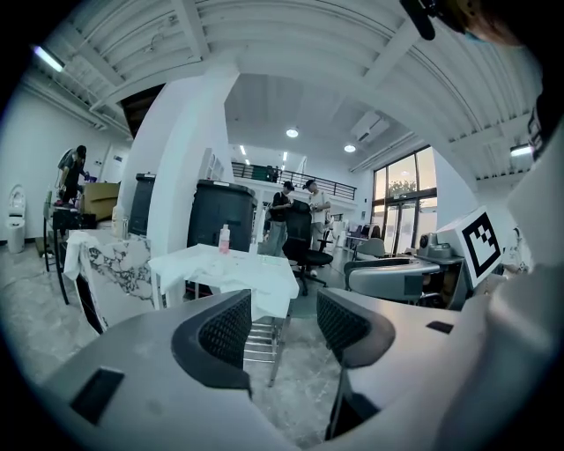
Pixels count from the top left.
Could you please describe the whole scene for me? A wide fisheye view shows a bright, white-walled room with a high ceiling, a railed upper level and tall windows. In front of the gripper's two jaws is a small table draped with a white cloth, with a pink bottle standing on it. Large dark bins, a black office chair and a few people can be seen further back.
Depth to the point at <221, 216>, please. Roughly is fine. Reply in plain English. That's 3 feet.
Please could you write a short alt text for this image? Fisheye view from a gripper towards a white-draped table in a bright workspace.
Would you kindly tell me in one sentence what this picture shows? The picture shows a gripper facing a cloth-covered table in a spacious indoor workspace, with people standing in the background.
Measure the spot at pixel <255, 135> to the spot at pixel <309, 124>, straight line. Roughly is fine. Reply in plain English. Close to 8 feet.
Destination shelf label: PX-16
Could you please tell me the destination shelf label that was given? Shelf PX-16
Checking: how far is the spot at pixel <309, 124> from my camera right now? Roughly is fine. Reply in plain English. It's 16 feet away.
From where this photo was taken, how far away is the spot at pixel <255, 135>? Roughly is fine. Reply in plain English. That's 18 feet.
